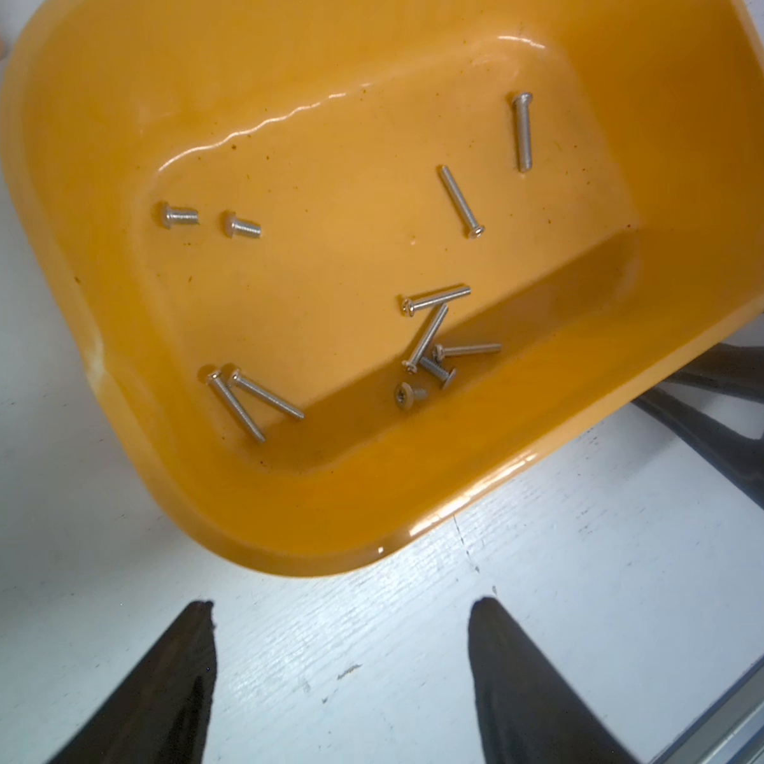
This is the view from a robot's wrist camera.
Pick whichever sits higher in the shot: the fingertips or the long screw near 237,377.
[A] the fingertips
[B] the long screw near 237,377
[B]
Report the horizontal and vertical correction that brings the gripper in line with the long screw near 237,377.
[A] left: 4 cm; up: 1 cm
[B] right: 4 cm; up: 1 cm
[A]
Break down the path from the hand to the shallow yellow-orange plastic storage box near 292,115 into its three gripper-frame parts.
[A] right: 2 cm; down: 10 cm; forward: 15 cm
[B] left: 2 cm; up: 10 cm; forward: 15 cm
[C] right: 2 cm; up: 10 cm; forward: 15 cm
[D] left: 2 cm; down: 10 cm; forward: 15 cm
[B]
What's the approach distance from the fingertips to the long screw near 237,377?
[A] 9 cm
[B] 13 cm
[A]
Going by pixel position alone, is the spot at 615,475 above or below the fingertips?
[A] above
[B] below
[A]
